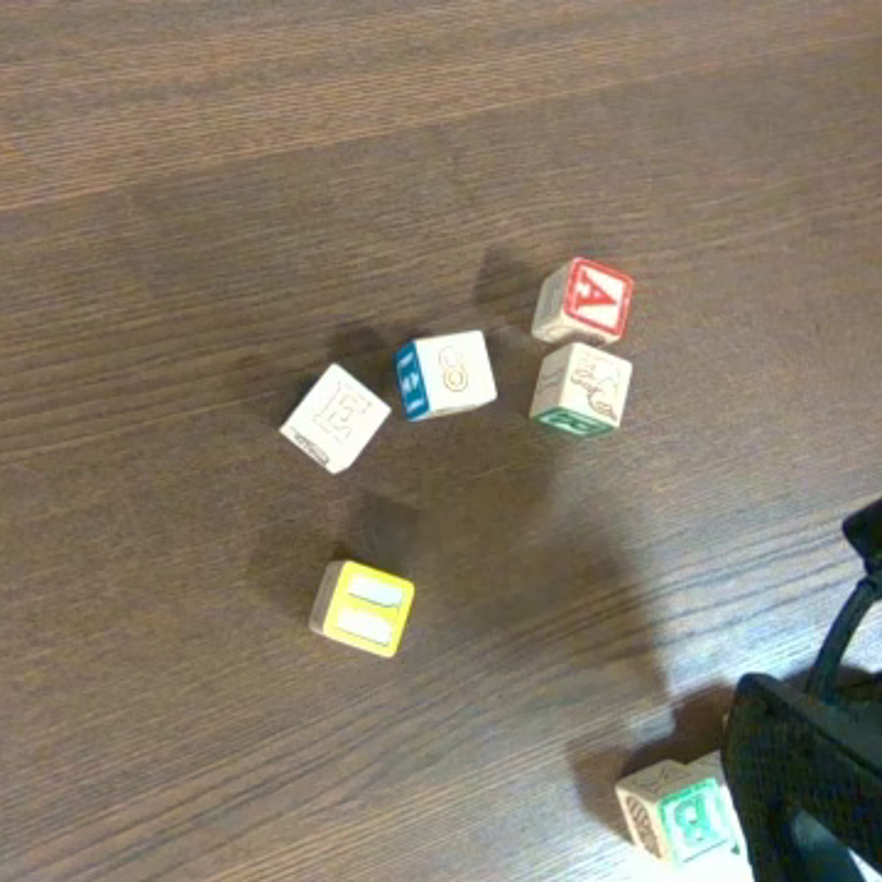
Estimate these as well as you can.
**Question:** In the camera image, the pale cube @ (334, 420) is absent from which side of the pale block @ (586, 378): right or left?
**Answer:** right

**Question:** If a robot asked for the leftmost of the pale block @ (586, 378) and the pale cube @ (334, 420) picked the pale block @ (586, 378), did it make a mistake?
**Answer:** yes

